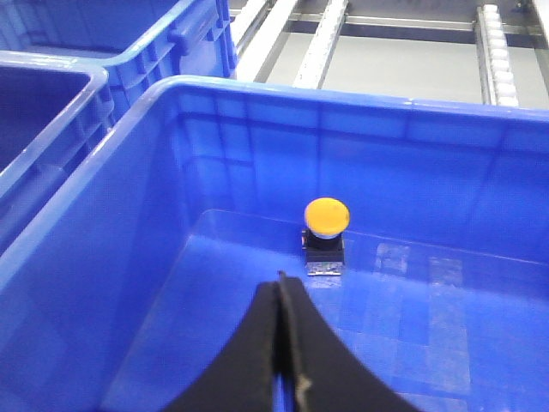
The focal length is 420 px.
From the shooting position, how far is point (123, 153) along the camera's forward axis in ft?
0.999

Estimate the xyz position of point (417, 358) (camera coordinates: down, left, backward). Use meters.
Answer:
(0.127, -0.110, -0.334)

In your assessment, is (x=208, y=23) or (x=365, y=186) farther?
(x=208, y=23)

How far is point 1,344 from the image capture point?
0.225 m

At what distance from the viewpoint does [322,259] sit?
14.51 inches

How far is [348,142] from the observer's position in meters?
0.340

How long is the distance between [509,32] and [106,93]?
0.732 m

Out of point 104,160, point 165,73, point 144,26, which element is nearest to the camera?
point 104,160

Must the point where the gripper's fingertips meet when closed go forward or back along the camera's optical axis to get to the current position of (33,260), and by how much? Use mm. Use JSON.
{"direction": "forward", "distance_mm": 125}

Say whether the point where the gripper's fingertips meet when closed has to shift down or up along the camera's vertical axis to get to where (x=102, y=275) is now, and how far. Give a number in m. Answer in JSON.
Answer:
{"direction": "down", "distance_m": 0.023}

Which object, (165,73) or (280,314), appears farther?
(165,73)

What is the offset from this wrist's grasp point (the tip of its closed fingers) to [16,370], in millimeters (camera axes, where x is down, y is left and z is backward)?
(65, 147, -119)

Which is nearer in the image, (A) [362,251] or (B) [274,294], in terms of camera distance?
(B) [274,294]

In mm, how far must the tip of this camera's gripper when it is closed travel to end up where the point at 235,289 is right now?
276

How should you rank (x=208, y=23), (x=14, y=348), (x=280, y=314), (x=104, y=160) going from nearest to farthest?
1. (x=280, y=314)
2. (x=14, y=348)
3. (x=104, y=160)
4. (x=208, y=23)

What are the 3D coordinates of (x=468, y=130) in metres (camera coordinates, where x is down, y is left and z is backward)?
(-0.048, -0.138, -0.306)

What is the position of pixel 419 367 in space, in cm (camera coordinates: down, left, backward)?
(13.2, -11.0, -33.0)

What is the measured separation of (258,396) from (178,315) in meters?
0.324

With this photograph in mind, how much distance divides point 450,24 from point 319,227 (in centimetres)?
67.1

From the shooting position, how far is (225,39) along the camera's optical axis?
60.7 centimetres

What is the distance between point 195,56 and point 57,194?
29.7 cm

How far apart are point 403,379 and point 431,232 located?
0.133m

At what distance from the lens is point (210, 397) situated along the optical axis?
2.57 inches

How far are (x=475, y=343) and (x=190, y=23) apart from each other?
0.420 meters

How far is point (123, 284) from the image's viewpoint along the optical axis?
0.329 m

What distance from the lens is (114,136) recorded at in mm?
304

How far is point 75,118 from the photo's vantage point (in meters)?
0.328
